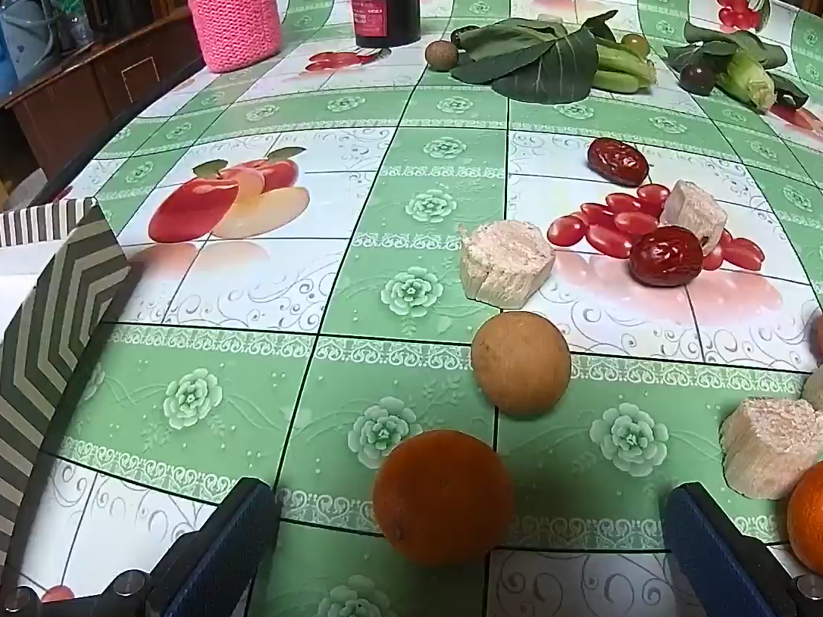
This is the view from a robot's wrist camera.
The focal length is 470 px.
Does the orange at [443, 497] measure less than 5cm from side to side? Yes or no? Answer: Yes.
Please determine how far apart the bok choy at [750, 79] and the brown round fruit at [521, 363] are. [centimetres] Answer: ~32.6cm.
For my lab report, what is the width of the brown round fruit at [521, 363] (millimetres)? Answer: ~25mm.
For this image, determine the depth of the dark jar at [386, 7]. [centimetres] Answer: ~28.7cm.
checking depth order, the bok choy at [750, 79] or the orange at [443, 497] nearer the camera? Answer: The orange.
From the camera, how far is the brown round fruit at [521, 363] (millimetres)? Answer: ~115mm.
